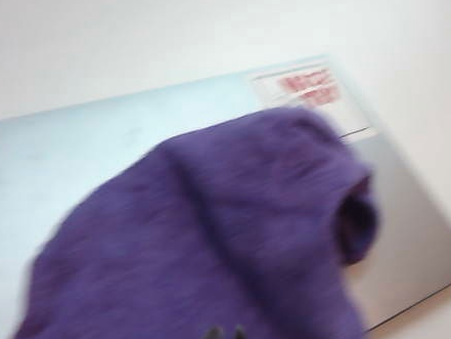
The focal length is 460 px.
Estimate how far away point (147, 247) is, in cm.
29.7
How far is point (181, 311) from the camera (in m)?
0.279
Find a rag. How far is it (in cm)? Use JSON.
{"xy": [203, 252], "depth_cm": 29.5}
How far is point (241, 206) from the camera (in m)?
0.275
